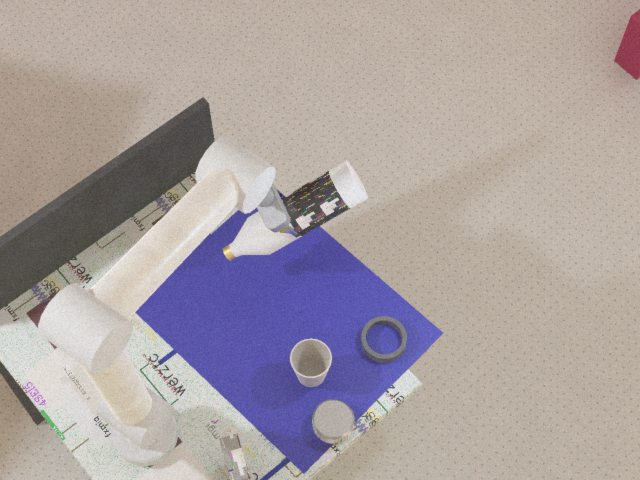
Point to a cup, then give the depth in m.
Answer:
(311, 361), 2.514 m

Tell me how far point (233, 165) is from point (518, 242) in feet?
4.680

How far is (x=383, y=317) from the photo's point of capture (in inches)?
99.82

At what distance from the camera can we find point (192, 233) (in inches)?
80.24

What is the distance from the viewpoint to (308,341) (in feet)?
8.023

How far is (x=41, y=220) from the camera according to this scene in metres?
2.424

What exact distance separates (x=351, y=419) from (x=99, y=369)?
2.289 ft

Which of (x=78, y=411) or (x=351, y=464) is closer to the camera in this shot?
(x=78, y=411)

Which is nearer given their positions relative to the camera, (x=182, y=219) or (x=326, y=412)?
(x=182, y=219)

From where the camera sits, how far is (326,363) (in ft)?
8.103

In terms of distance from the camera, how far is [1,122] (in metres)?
3.551

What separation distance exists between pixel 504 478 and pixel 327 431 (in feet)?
2.743

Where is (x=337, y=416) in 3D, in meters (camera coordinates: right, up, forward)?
(0.035, -0.354, 2.429)

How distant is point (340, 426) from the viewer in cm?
242.0

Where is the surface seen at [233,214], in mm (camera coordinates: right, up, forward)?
(-191, 56, 2670)

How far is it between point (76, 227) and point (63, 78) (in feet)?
3.935

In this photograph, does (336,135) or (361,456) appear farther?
(336,135)

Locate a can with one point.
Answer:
[333,421]

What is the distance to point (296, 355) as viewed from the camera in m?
2.460
